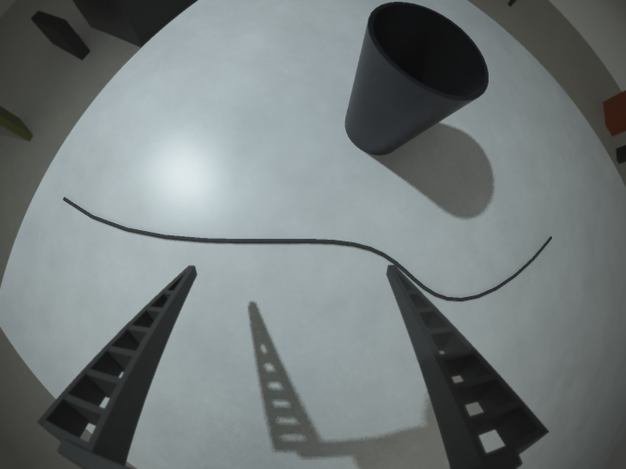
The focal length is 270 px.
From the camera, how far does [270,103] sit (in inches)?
8.83

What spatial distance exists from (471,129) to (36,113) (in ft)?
6.40

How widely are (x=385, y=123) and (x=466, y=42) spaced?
0.275 feet

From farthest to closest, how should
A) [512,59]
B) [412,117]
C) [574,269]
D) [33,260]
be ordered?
[512,59]
[574,269]
[33,260]
[412,117]

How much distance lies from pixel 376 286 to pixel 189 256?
15.4cm

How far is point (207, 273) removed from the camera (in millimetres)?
205

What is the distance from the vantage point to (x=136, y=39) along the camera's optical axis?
0.91 m

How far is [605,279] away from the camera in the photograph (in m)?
0.27

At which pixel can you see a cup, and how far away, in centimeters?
(397, 95), 13.1 centimeters

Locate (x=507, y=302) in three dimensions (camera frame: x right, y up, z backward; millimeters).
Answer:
(207, -73, -234)

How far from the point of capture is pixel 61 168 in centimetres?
19.4

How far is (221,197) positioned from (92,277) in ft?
0.48

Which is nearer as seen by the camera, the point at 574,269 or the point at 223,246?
the point at 223,246

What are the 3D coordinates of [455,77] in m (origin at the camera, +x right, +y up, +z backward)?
(0.100, 0.110, -0.151)

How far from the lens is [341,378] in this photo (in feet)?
0.68

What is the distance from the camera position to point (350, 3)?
0.821ft

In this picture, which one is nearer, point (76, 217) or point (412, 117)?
point (412, 117)

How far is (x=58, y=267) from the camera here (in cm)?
18.5
